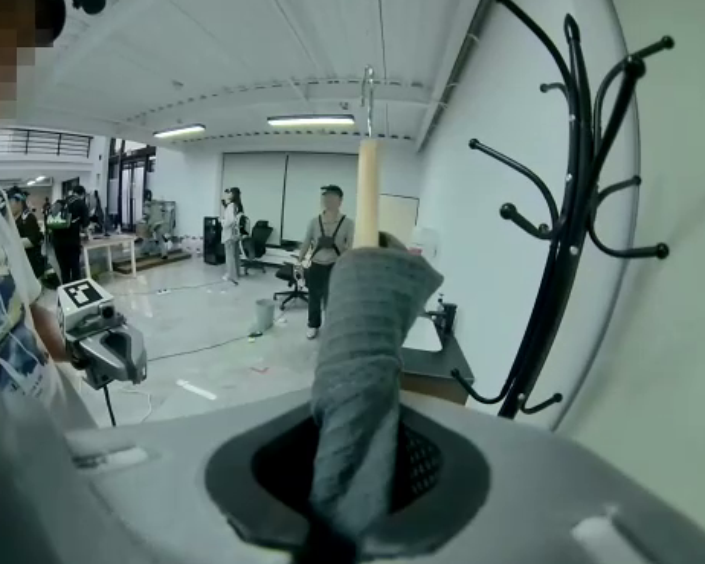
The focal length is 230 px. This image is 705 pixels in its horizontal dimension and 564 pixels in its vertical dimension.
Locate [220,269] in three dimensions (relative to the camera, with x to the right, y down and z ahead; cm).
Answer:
(-271.7, -24.3, 438.9)

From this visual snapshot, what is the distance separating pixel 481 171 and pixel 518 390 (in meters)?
1.227

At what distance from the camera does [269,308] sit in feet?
8.212

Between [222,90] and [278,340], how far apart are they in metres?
3.290

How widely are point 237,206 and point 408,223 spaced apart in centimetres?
302.5

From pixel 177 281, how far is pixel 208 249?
54.16 inches

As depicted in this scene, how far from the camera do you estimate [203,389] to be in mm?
1513

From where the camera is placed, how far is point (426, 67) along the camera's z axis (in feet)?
5.423

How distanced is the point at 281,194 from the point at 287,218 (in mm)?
537

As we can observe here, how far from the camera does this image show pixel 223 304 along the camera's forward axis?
2926 mm

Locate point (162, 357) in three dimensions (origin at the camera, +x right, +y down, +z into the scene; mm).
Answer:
(-1710, 703, 1713)

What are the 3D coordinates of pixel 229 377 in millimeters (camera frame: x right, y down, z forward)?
(-1002, 789, 1709)

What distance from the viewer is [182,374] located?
159.6 cm

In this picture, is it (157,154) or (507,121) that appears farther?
(157,154)

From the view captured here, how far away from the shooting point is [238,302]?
120.46 inches

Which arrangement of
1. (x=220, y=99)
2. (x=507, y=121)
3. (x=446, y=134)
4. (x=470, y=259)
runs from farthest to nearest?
(x=220, y=99) → (x=446, y=134) → (x=470, y=259) → (x=507, y=121)

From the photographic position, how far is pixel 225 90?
2267 millimetres

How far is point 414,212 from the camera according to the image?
391.7 centimetres

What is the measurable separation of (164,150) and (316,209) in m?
4.571

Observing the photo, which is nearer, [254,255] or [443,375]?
[443,375]

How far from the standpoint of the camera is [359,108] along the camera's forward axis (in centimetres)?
278.2

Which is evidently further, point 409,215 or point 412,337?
point 409,215

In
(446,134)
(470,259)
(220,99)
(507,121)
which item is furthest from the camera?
(220,99)
